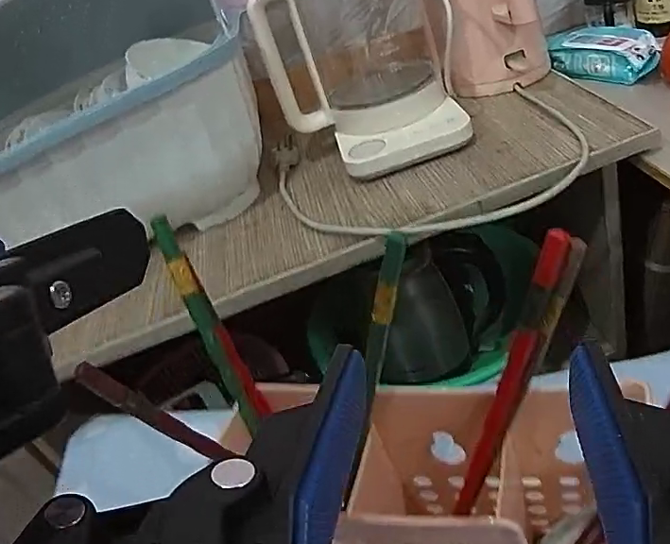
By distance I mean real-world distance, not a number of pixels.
Distance (pixel (214, 75), pixel (569, 268)): 43.3cm
camera-nearest of pixel (429, 494) and pixel (86, 449): Pixel (429, 494)
pixel (569, 268) depth value: 19.7cm
pixel (237, 198) rearward offset from pixel (371, 227): 11.6cm
